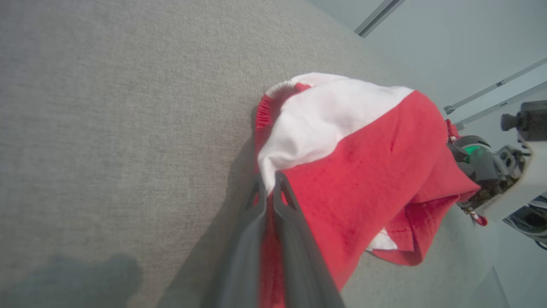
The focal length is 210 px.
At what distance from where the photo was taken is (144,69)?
0.12 m

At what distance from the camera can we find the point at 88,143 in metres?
0.09

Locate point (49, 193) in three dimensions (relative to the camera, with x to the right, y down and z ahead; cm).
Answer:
(-9.1, 1.2, 8.1)

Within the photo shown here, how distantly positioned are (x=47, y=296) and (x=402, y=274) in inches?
9.53

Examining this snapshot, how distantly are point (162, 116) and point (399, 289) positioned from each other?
23.4 cm

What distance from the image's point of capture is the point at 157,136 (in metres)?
0.11

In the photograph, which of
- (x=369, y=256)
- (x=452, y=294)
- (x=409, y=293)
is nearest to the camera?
(x=369, y=256)

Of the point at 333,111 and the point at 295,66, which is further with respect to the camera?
the point at 295,66

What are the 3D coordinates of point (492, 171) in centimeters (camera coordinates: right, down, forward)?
(22.7, 0.8, 20.8)

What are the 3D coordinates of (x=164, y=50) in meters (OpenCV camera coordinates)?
(-0.069, -0.072, 0.131)

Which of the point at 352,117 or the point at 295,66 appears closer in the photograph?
the point at 352,117

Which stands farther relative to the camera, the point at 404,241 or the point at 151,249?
the point at 404,241

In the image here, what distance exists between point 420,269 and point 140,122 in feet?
0.91

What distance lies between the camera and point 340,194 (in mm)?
120

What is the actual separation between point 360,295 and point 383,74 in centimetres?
32.3

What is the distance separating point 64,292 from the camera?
0.07m

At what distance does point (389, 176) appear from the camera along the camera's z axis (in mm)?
128

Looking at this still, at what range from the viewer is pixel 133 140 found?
0.342 ft

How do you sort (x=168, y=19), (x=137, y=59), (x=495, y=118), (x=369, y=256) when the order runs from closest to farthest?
(x=137, y=59) < (x=168, y=19) < (x=369, y=256) < (x=495, y=118)

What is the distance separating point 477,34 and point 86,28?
3.861ft

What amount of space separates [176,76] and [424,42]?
1002 millimetres

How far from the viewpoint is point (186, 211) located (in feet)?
0.35

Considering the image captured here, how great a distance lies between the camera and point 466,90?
42.71 inches
